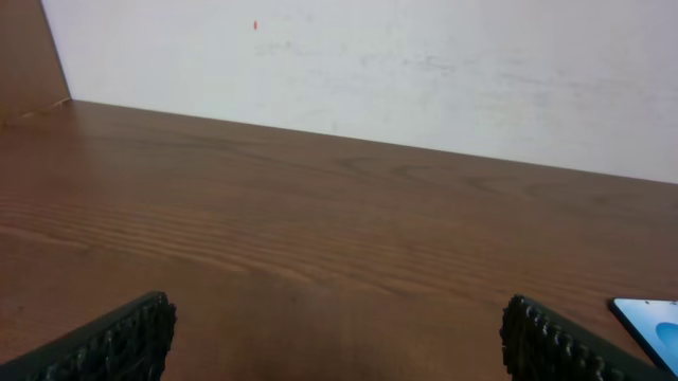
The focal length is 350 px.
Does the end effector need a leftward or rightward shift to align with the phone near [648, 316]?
right

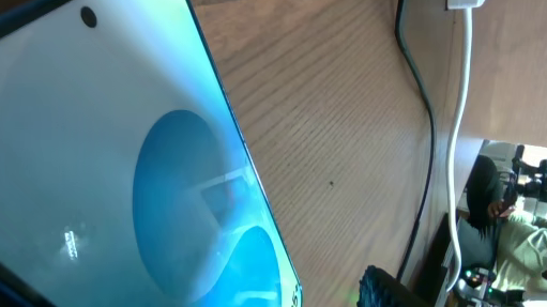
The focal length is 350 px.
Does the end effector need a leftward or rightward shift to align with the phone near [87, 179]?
left

